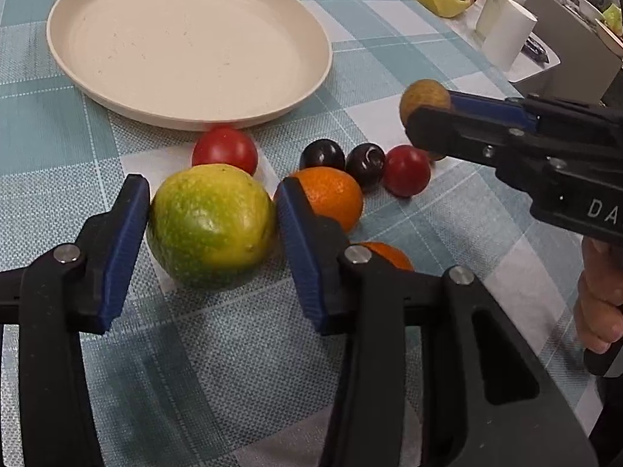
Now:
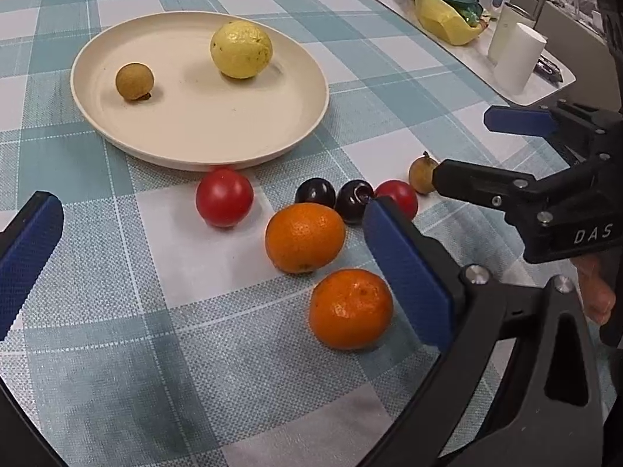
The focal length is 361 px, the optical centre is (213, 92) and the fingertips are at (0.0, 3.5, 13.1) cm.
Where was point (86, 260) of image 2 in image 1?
[64, 236]
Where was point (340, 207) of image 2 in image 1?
[352, 172]
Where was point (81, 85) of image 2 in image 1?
[58, 36]
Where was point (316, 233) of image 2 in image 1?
[335, 201]
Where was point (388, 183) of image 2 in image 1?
[400, 147]
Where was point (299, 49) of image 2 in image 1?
[296, 4]
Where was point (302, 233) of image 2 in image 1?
[320, 201]
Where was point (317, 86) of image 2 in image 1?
[319, 43]
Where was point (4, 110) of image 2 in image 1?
out of view
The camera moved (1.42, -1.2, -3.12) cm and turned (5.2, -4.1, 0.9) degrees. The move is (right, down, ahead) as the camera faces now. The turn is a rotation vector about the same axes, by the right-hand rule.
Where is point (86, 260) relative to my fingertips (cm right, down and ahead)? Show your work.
In image 1: (64, 236)
Lens distortion: too large to triangulate
Depth by eye ≈ 19.9 cm
Right of the camera ≈ -7.9 cm
Down from the camera ≈ 10.6 cm
From the fingertips = (right, down, depth) - fingertips = (-7.9, 10.6, 19.9) - (0.0, 3.5, 13.1) = (-7.9, 7.1, 6.8) cm
Would the fingertips close on that exact spot? no
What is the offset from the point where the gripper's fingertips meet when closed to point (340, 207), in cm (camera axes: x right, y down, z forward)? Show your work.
In image 1: (352, 172)
Lens distortion: large, but it mostly cancels out here
Without the rotation = (352, 172) rotated by (-5.2, 4.1, -0.9) degrees = (388, 208)
Shift in x = 388 - 340 = 48 px
Pixels from centre = 388 - 213 = 175 px
Depth = (focal length × move right - pixels from centre × move ahead) / shift = (361 × 1.42 - 175 × (-3.12)) / 48 = (512.62 - (-546)) / 48 = 1058.62 / 48 = 22.1 cm
Right of the camera ≈ 8.5 cm
Down from the camera ≈ 7.7 cm
From the fingertips = (right, down, depth) - fingertips = (8.5, 7.7, 22.1) - (0.0, 3.5, 13.1) = (8.5, 4.2, 9.0) cm
Would the fingertips close on that exact spot? no
